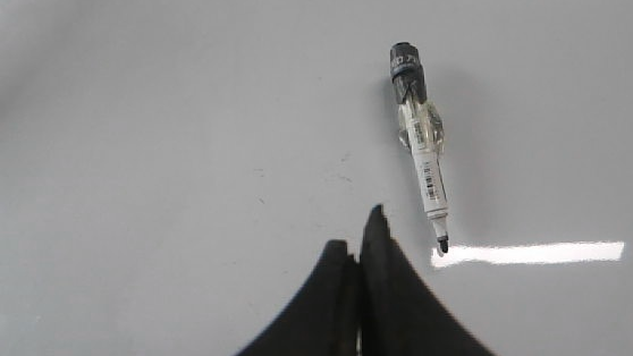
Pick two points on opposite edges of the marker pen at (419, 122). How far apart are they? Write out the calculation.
Physical size ≈ 13.6 cm
Edges: (408, 42), (439, 252)
Size in the image = √((439 − 408)² + (252 − 42)²) = 212 px
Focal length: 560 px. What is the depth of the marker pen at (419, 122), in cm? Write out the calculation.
Depth = focal length × physical size ÷ size in the image = 560 × 13.6 ÷ 212 = 35.9 cm
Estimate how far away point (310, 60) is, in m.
0.392
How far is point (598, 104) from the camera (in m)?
0.370
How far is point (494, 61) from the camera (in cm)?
38.3
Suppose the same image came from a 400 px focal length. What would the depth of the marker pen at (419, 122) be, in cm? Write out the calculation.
Depth = focal length × physical size ÷ size in the image = 400 × 13.6 ÷ 212 = 25.7 cm
